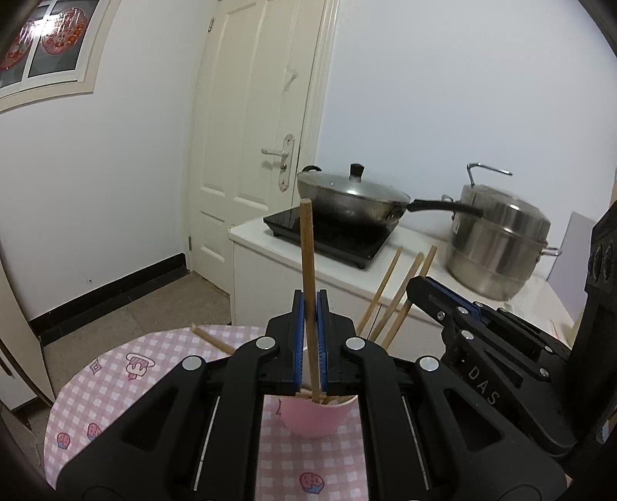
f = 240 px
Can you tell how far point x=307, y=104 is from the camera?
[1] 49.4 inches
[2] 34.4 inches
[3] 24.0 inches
[2] 34.4 inches
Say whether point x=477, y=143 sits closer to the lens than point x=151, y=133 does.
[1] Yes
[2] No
[1] Yes
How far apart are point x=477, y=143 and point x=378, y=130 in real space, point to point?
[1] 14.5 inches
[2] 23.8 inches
[1] 14.5 inches
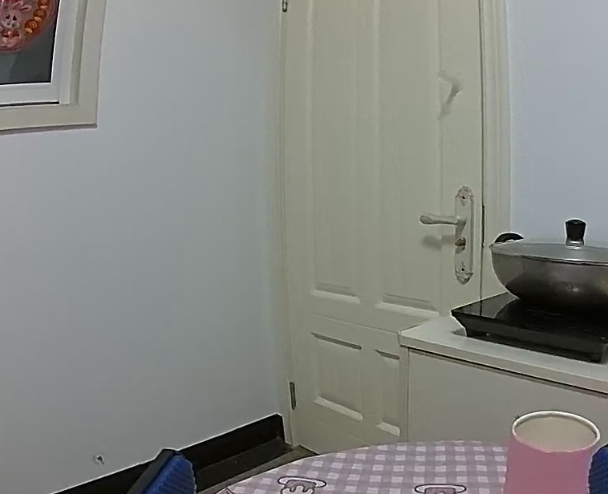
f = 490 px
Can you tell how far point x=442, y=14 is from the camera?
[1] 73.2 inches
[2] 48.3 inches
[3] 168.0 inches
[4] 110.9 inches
[2] 48.3 inches
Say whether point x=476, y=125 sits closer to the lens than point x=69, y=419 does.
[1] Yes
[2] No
[1] Yes
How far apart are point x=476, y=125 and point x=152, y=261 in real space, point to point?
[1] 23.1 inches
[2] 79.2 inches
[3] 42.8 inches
[3] 42.8 inches
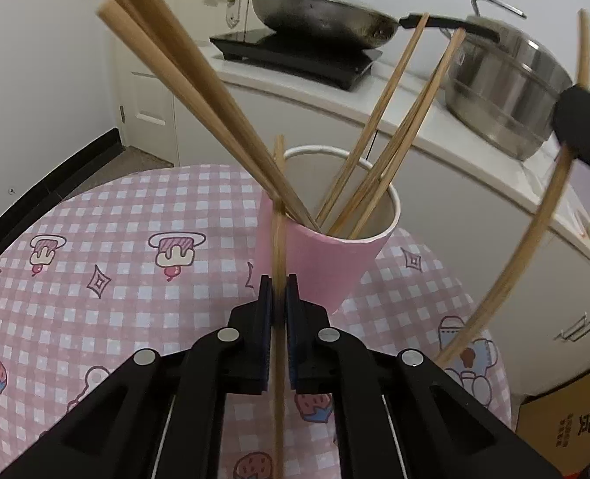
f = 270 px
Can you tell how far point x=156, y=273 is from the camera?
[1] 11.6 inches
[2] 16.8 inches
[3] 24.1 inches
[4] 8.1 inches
[4] 8.1 inches
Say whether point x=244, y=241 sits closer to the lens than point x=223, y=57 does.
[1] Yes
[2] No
[1] Yes
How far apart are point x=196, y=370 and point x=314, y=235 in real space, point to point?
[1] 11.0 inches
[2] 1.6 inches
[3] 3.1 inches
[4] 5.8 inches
[3] 3.1 inches
